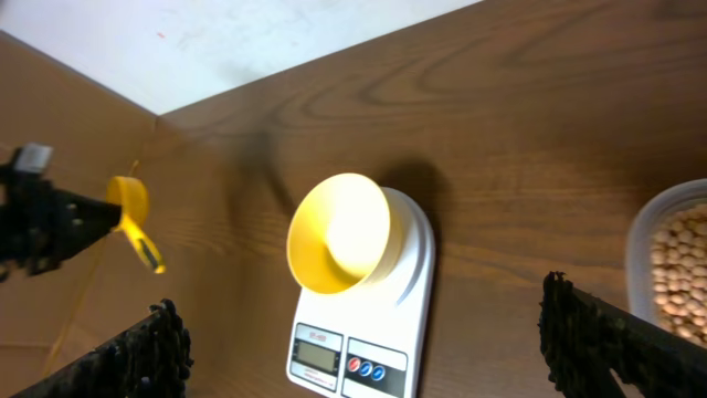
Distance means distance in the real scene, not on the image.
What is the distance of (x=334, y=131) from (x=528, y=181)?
28.0 centimetres

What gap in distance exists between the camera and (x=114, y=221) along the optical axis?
41.1cm

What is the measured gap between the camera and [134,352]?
0.247 feet

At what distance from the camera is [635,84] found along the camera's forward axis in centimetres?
31.1

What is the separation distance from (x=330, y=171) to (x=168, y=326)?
411 mm

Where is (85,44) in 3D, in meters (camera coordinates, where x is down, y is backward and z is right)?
(-0.314, -0.730, -0.544)

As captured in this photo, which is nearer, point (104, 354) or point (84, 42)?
point (104, 354)

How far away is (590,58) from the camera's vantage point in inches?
13.49

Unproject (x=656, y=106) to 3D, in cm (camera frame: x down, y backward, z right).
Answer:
(-7.5, -29.6, 25.5)

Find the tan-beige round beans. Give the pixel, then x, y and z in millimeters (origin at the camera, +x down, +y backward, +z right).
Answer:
(678,271), at (43, -207, 192)

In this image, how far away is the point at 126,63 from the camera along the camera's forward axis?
2.509 feet

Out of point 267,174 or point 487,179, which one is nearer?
point 487,179

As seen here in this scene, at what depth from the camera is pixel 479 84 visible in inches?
15.98

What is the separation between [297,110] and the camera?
59.5 centimetres

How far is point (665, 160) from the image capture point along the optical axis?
0.278m

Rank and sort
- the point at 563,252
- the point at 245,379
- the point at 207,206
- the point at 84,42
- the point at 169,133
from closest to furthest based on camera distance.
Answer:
the point at 563,252
the point at 245,379
the point at 207,206
the point at 84,42
the point at 169,133

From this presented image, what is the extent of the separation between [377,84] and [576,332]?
465 mm

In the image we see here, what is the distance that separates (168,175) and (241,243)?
1.200 feet

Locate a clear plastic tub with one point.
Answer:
[642, 238]
